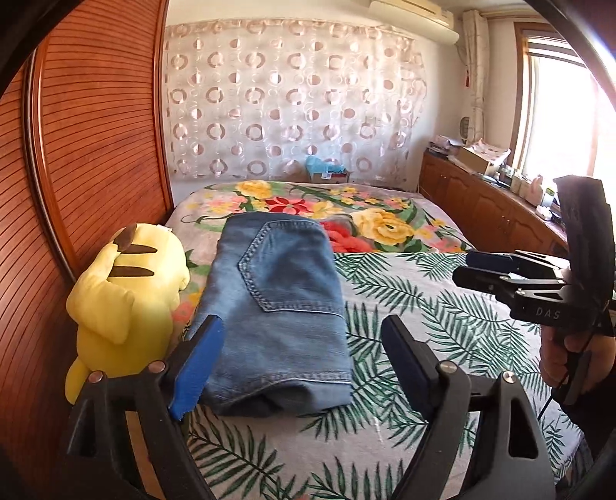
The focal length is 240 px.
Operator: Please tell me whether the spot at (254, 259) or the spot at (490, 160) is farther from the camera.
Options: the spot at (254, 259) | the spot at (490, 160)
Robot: the spot at (490, 160)
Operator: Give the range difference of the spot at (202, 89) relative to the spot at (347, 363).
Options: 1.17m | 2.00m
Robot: 1.17m
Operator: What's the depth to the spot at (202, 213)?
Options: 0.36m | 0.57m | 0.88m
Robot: 0.88m
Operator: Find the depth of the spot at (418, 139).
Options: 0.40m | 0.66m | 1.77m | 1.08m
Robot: 1.77m
